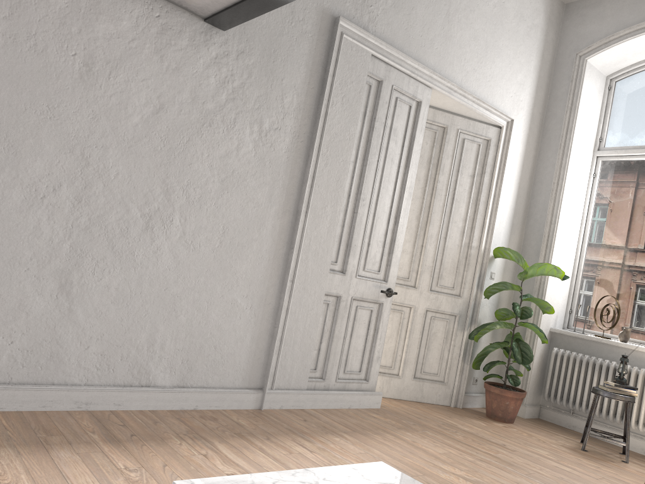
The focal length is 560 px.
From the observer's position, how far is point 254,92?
3.78 m

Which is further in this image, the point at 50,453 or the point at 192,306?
the point at 192,306

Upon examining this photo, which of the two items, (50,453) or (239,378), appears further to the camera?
(239,378)

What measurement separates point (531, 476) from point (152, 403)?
2500 mm

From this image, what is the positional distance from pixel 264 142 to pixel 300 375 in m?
1.75

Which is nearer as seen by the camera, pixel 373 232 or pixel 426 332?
pixel 373 232

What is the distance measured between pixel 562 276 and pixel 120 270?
3850mm

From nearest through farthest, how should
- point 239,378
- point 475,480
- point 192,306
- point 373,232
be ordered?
point 475,480, point 192,306, point 239,378, point 373,232

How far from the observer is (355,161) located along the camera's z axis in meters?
4.46

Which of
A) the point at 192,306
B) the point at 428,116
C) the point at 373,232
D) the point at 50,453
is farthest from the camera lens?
the point at 428,116

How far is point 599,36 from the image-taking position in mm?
5731

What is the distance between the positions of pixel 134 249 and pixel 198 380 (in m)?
0.99

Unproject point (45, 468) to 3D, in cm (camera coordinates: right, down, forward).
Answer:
(-118, 95, 238)

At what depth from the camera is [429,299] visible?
17.7 ft

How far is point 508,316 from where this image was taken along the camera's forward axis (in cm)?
560

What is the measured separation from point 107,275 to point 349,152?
6.68 feet

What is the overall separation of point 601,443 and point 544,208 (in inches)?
92.2

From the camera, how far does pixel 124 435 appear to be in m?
2.96

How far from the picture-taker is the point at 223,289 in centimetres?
376

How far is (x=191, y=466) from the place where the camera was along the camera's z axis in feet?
8.90

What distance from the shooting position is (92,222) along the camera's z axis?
3.19 meters

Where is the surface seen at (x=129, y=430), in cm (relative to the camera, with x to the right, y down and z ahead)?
(-105, 100, 305)

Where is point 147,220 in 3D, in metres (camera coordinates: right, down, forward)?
(-1.07, -0.16, 3.39)
